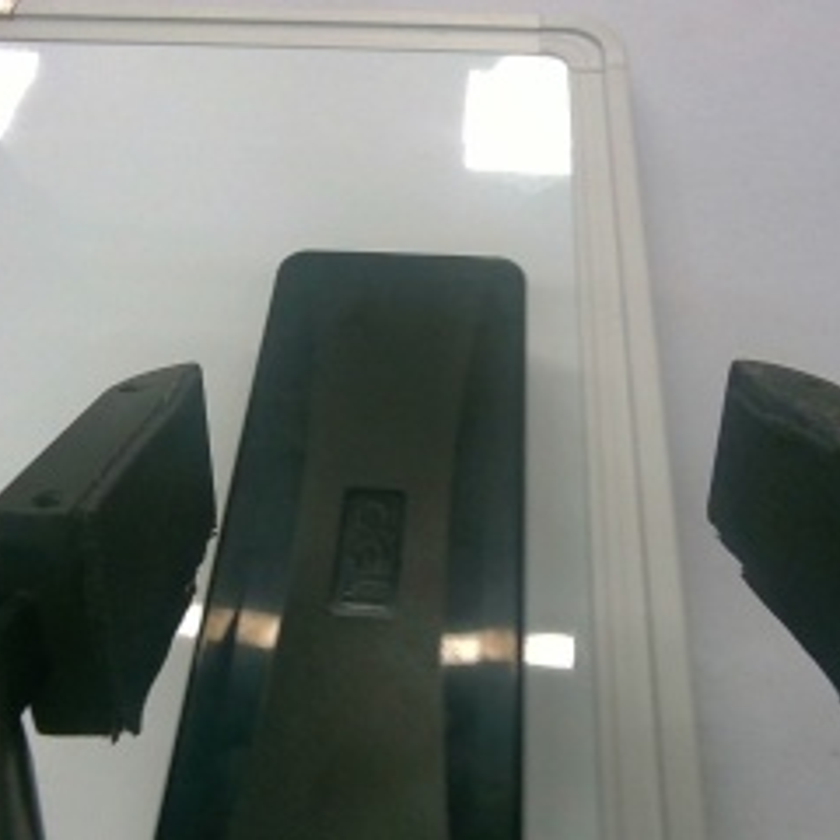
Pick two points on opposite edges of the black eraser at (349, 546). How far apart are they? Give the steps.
Actual size ≈ 4.7 cm
Opposite edges: (217, 545), (522, 548)
Apparent size = √((522 − 217)² + (548 − 545)²) = 305 px
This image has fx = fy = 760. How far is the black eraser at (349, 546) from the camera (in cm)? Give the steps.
Distance = focal length × actual size / apparent size = 760 × 4.7 / 305 = 11.7 cm
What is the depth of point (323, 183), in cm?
20.6
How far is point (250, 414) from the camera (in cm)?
13.4
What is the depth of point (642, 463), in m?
0.156
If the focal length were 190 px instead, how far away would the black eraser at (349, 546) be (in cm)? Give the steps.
Distance = focal length × actual size / apparent size = 190 × 4.7 / 305 = 2.9 cm
